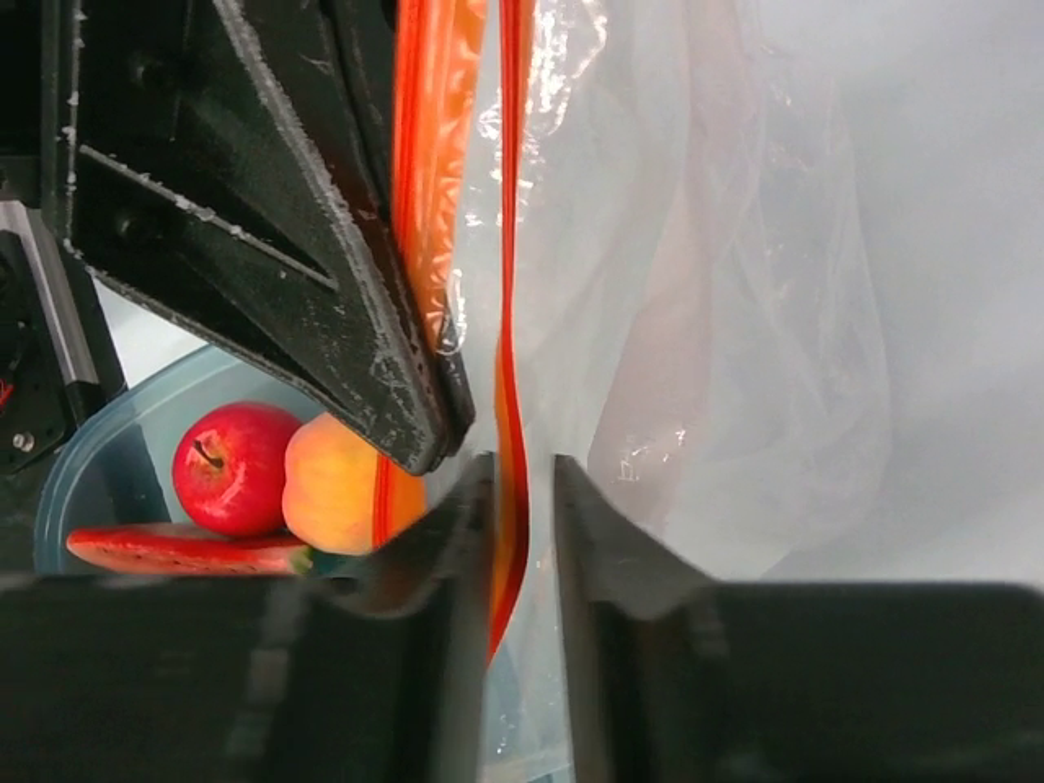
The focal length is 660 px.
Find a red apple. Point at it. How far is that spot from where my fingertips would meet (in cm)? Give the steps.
Where the fingertips would meet: pixel (530, 469), depth ≈ 14.9 cm
Red apple: pixel (230, 473), depth ≈ 35.9 cm
Ahead = object depth - fingertip depth = 35.9 - 14.9 = 21.0 cm
Right of the fingertips ≈ -16.6 cm
Down from the fingertips ≈ 2.7 cm
Straight-line distance = √(ahead² + right² + down²) = √(21.0² + (-16.6)² + 2.7²) = 26.9 cm
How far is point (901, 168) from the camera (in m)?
0.35
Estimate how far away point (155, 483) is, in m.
0.43
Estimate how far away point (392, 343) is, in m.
0.12
